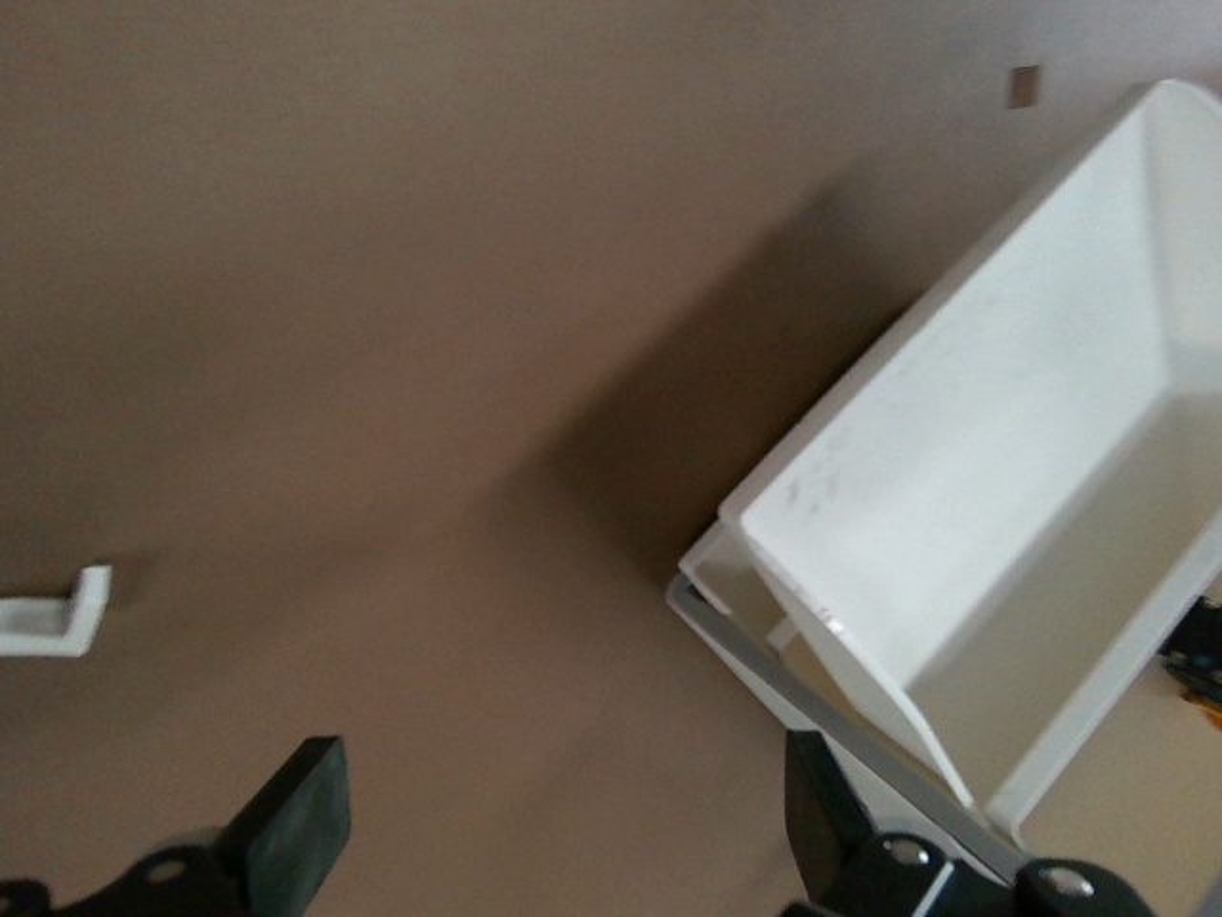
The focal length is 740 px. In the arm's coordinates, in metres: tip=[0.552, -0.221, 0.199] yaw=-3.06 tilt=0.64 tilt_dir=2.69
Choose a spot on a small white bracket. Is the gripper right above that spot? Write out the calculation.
Small white bracket: at (56, 618)
Spot straight below the gripper: (340, 462)
Gap right in the picture ≈ -0.113 m
Gap up in the picture ≈ -0.036 m
Picture right, in the arm's axes = (cos(yaw), sin(yaw)) = (cos(-3.06), sin(-3.06)) = (-0.997, -0.082)
Picture up, in the arm's axes = (-sin(yaw), cos(yaw)) = (0.082, -0.997)
Move = gap right × picture right + gap up × picture up = -0.113 × (-0.997, -0.082) + (-0.036) × (0.082, -0.997) = (0.110, 0.045) m
Goal = tip + move = (0.552, -0.221) + (0.110, 0.045) = (0.662, -0.176) m
Distance to move = √(0.110² + 0.045²) = 0.119 m
Lined up (within 0.02 m)? 0.119 ≥ 0.02, so no
